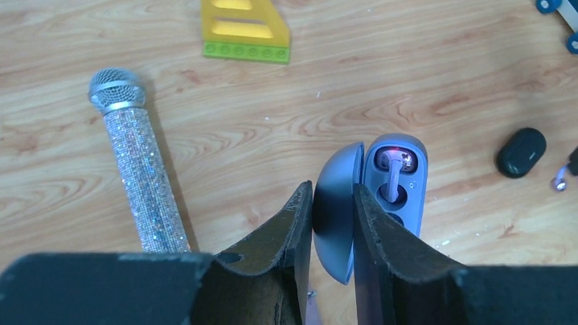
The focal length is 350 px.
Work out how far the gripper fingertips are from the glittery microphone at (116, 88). Right now, the glittery microphone is 294 mm from the gripper tips.
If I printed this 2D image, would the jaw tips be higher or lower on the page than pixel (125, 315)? The jaw tips are higher in the 2D image.
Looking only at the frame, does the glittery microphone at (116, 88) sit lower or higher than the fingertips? In the frame, the glittery microphone at (116, 88) appears higher than the fingertips.
